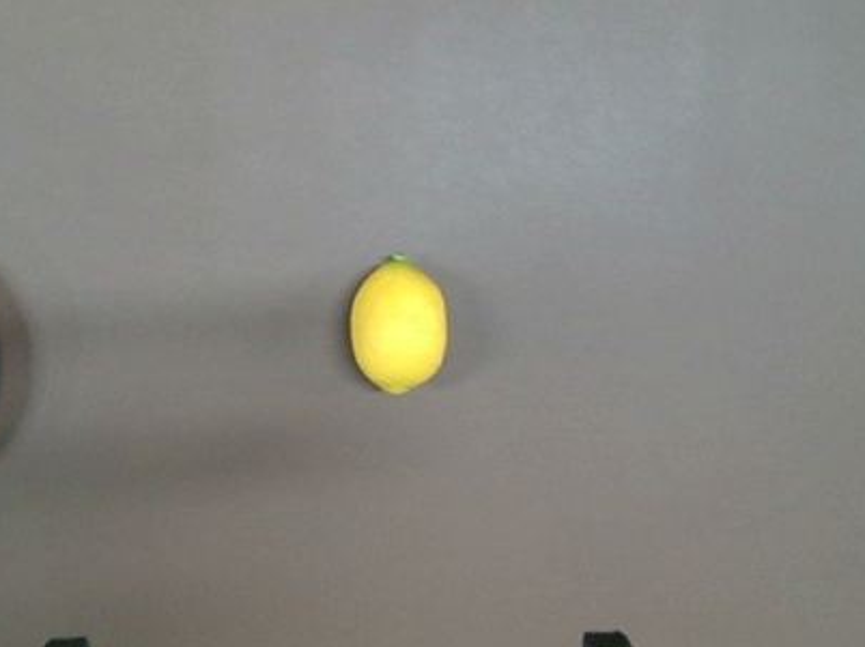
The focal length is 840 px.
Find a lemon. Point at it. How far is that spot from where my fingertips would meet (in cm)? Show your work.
Where the fingertips would meet: pixel (339, 645), depth ≈ 16.4 cm
Lemon: pixel (401, 306), depth ≈ 52.8 cm
Ahead = object depth − fingertip depth = 52.8 − 16.4 = 36.4 cm
Right of the fingertips ≈ 1.5 cm
Down from the fingertips ≈ -8.3 cm
Straight-line distance = √(ahead² + right² + down²) = √(36.4² + 1.5² + (-8.3)²) = 37.4 cm
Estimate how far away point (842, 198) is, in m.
0.58
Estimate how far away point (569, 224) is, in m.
0.58
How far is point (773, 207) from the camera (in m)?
0.58
